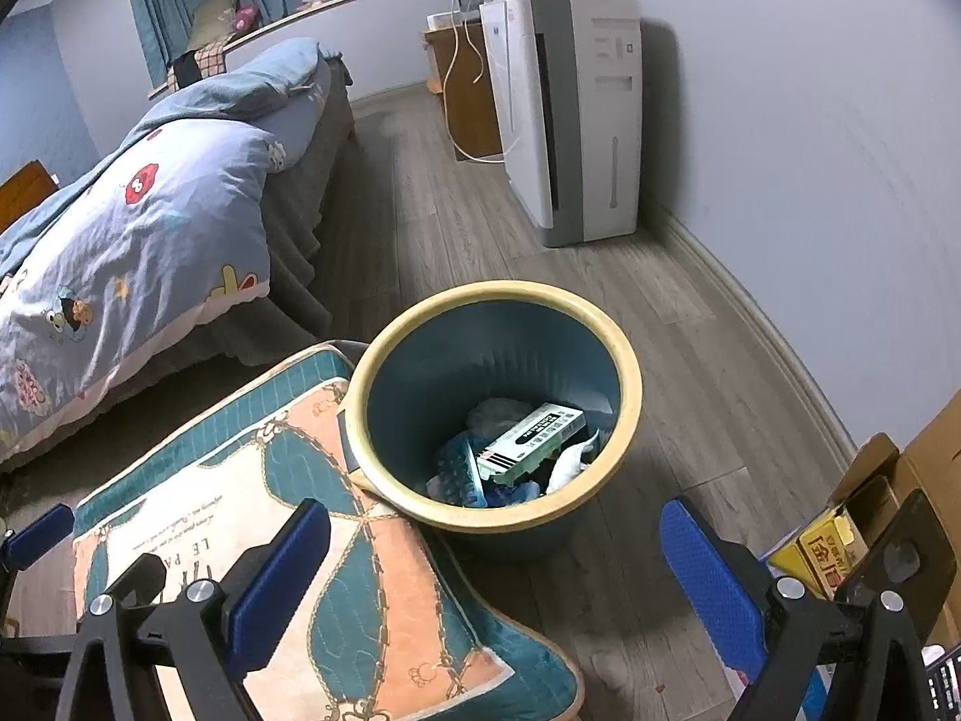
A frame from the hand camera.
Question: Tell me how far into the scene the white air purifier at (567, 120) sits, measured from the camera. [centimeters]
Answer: 64.9 centimeters.

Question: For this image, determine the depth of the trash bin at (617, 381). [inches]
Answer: 13.8 inches.

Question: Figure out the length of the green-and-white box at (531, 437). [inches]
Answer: 5.5 inches.

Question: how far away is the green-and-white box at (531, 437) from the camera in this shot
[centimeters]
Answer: 47.0 centimeters.

